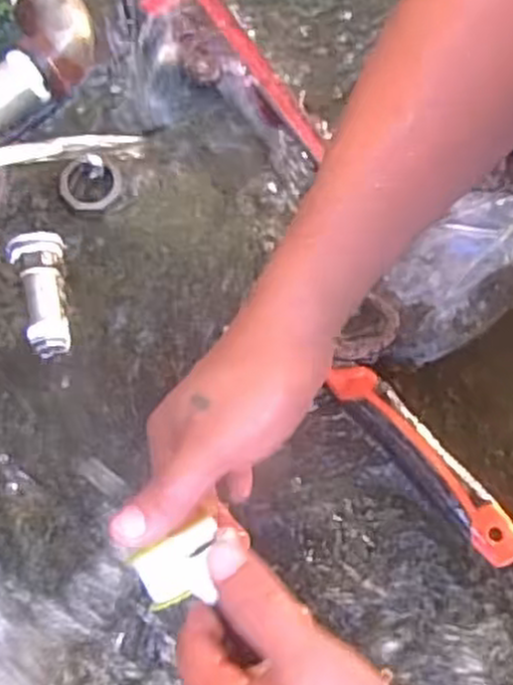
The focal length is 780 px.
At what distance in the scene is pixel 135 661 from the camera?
514 millimetres

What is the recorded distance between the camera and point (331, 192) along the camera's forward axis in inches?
13.50

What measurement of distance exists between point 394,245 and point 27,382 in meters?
0.317

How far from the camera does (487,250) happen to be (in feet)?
1.860

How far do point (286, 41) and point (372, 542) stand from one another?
0.395 meters

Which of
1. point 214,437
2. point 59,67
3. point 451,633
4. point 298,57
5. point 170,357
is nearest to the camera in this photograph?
point 214,437

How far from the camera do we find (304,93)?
24.12 inches

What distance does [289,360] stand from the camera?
0.347 m

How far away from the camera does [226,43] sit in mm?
598

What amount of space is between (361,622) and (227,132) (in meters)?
0.374

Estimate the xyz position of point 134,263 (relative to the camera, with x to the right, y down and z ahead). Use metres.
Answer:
(-0.091, -0.059, 0.587)

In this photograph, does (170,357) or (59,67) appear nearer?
(59,67)

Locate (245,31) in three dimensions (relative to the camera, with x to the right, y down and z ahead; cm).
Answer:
(-0.9, -24.7, 62.6)

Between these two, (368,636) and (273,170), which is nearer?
(368,636)

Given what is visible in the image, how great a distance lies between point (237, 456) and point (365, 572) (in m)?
0.225

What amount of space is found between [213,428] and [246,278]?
25.8 centimetres

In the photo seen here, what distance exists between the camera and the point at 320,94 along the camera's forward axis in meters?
0.614

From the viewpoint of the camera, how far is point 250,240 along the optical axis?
58.3cm

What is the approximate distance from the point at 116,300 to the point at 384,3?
1.075 feet

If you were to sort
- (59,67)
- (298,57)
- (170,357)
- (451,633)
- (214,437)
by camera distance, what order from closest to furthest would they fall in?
(214,437), (59,67), (451,633), (170,357), (298,57)

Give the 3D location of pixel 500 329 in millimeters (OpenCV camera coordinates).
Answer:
(179, -9, 569)

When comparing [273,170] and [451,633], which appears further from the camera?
[273,170]

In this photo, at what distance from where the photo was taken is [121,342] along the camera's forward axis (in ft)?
1.866
